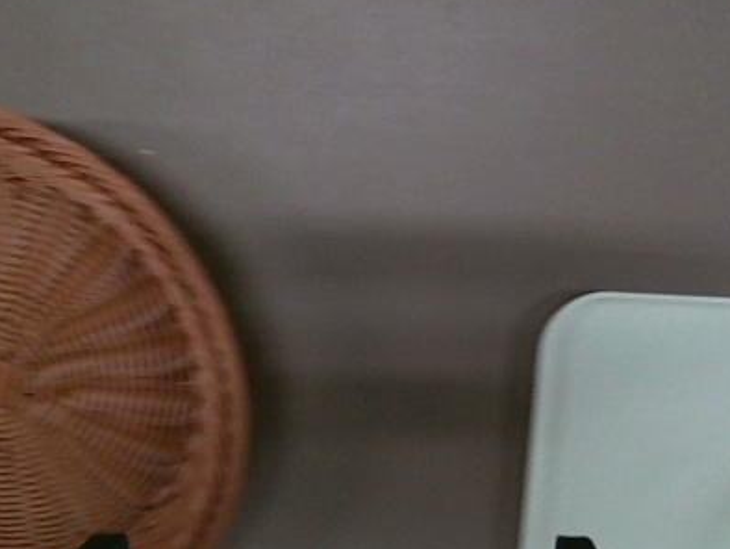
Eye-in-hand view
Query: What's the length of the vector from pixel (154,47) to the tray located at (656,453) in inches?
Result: Roughly 13.7 inches.
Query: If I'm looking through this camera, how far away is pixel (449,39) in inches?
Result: 14.4 inches.
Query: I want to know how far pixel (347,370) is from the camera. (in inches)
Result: Maybe 15.7 inches.
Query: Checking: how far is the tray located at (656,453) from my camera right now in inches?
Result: Approximately 15.6 inches.
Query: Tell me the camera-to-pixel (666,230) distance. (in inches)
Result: Estimated at 14.8 inches.
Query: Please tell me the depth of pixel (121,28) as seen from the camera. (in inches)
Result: The camera is 14.7 inches from pixel (121,28).
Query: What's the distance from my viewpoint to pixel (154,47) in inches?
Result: The depth is 14.8 inches.
